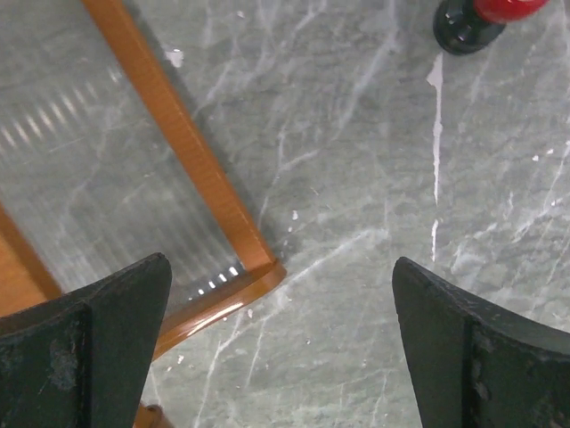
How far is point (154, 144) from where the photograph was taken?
274mm

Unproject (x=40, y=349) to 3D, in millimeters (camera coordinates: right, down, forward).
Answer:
(-47, 26, 75)

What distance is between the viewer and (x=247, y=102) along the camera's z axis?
0.872ft

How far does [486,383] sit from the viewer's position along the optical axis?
0.074m

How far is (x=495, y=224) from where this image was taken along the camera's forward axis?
0.888ft

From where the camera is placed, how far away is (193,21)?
259mm

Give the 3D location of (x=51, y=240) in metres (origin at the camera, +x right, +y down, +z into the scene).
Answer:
(-0.174, 0.020, 0.289)

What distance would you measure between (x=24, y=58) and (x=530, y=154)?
35.7cm

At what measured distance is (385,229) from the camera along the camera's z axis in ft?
0.904

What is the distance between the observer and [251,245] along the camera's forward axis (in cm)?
25.8

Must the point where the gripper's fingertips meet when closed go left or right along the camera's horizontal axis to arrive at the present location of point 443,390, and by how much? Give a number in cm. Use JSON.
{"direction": "right", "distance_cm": 4.2}

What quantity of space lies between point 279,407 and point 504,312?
10.14 inches

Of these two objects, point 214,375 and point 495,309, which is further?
point 214,375

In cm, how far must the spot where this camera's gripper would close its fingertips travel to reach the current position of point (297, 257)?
13.4

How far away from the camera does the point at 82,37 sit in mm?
264

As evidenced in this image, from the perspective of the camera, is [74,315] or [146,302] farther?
[146,302]

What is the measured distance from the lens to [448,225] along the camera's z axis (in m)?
0.273

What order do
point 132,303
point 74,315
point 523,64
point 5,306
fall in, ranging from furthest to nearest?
point 5,306 → point 523,64 → point 132,303 → point 74,315

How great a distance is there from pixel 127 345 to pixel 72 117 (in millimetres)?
218

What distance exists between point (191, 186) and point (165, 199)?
22 mm

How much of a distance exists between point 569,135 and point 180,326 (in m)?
0.302

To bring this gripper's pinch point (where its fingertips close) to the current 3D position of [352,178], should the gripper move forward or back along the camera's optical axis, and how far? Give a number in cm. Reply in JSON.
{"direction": "forward", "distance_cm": 12.1}

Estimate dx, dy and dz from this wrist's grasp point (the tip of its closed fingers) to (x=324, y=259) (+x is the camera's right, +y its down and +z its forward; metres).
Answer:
(0.031, 0.015, 0.132)

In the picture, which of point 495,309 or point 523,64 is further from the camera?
point 523,64

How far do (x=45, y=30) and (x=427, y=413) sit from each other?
31.4cm

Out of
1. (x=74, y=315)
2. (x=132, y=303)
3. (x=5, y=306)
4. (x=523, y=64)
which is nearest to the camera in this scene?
(x=74, y=315)

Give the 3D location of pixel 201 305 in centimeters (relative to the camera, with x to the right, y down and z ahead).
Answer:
(-6.0, 6.6, 27.9)
